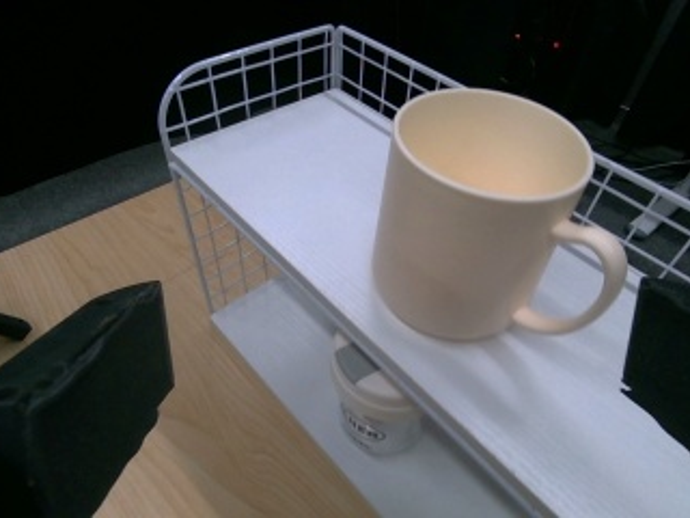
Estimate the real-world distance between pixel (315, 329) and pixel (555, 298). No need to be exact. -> Approx. 25 cm.
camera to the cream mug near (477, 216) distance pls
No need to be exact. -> Approx. 17 cm.
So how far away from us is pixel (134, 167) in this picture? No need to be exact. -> Approx. 133 cm.
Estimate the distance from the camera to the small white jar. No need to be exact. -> Approx. 29 cm.
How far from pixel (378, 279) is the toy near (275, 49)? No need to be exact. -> No toy visible.
